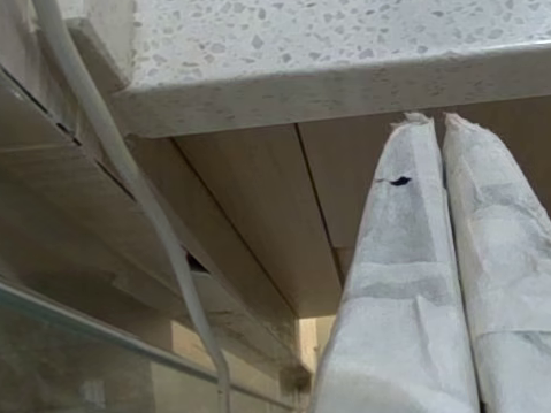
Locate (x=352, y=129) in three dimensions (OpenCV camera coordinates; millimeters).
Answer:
(36, -36, 349)

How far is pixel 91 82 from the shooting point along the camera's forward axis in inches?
8.64

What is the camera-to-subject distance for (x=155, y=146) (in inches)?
12.61

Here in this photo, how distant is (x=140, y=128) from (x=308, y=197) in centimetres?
19.3

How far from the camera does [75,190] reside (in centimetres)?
27.0

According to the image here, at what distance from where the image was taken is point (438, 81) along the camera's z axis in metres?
0.249

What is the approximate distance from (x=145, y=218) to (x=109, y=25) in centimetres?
9.6

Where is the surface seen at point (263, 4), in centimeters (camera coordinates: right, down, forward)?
(-0.4, -6.8, 25.0)

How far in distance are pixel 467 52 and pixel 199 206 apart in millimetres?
206

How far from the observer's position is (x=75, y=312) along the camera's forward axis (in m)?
0.303

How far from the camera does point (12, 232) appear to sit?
25.4cm

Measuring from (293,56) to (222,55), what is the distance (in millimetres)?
24

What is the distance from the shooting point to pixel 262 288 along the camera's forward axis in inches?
23.89

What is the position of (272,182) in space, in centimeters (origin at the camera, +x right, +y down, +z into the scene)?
(-0.3, -1.3, 41.7)

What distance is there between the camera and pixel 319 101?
0.846ft

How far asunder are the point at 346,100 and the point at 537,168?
0.216 m

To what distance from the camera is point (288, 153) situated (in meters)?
0.377
